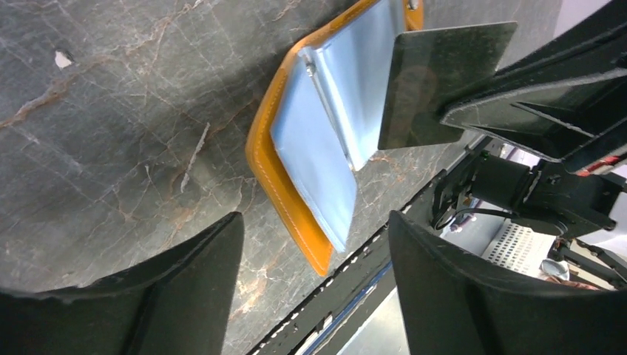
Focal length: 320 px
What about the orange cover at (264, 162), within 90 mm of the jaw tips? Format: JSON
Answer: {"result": true}
